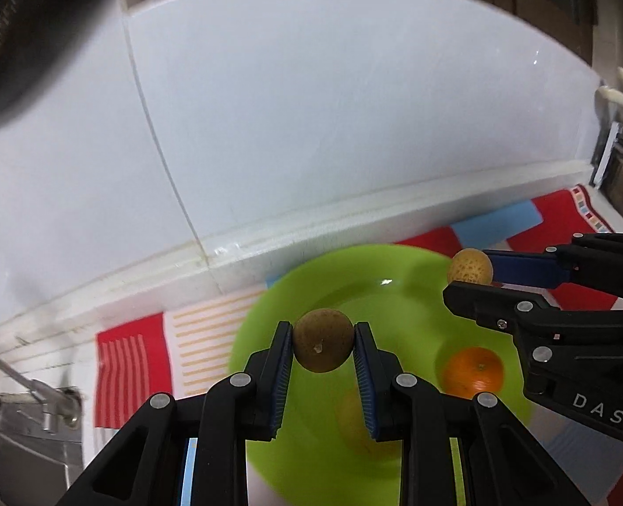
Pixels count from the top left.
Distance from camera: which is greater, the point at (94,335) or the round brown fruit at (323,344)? the point at (94,335)
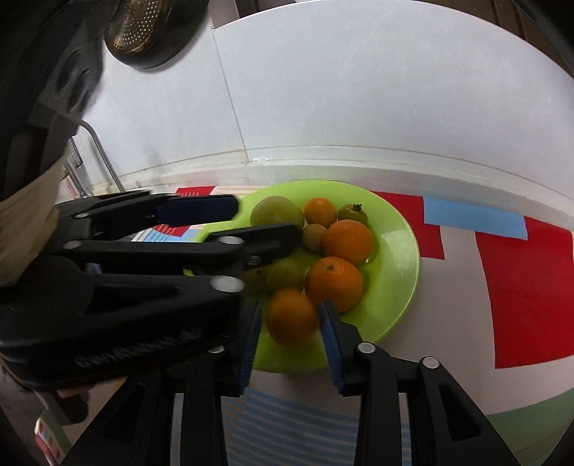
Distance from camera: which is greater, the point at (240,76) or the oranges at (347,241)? the point at (240,76)
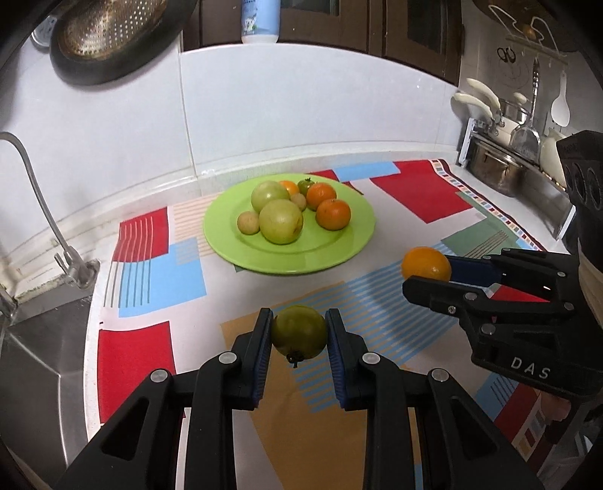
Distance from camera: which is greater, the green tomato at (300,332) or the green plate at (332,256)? the green plate
